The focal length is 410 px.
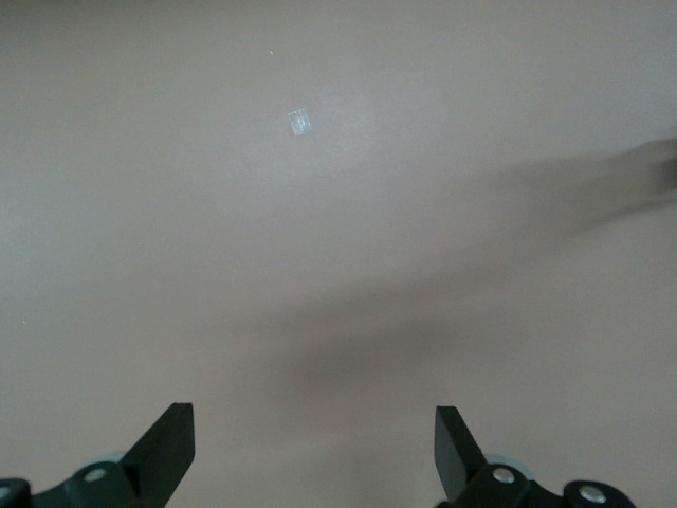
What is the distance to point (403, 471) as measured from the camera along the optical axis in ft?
2.006

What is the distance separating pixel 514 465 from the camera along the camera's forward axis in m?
0.606

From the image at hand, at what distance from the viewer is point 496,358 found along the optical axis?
0.580 meters

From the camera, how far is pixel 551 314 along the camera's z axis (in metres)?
0.570

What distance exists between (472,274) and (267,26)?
1.367 feet

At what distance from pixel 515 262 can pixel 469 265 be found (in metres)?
0.064

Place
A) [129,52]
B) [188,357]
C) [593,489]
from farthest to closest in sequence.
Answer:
[188,357] → [129,52] → [593,489]

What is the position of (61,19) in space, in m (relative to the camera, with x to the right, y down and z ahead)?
(-0.350, -0.299, 0.509)

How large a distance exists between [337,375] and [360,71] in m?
0.410

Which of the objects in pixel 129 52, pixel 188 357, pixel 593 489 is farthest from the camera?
pixel 188 357

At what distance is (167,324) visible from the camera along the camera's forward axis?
575mm

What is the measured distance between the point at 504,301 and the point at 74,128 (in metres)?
0.619

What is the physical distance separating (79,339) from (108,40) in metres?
0.403

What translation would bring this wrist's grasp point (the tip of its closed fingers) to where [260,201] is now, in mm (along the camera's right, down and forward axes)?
(-97, -138, 381)

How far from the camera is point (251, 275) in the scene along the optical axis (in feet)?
1.846

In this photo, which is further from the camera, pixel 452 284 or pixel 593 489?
pixel 452 284

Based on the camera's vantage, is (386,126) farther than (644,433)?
No

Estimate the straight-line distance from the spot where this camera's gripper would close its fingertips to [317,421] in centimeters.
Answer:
46.9

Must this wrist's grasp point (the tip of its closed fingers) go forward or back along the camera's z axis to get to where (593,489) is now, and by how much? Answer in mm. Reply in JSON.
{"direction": "back", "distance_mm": 68}

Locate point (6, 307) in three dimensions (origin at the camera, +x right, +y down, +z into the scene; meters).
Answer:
(-0.471, 0.069, 0.572)

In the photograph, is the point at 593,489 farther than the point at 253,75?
No

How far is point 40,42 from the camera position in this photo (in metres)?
0.514

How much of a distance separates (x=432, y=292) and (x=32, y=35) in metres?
0.610

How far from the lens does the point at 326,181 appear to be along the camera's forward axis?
540 millimetres

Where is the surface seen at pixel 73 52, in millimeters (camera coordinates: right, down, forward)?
(-340, -261, 515)

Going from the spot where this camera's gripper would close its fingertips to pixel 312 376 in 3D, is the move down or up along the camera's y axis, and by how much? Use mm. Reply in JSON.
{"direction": "down", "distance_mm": 106}

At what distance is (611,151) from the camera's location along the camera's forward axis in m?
0.532
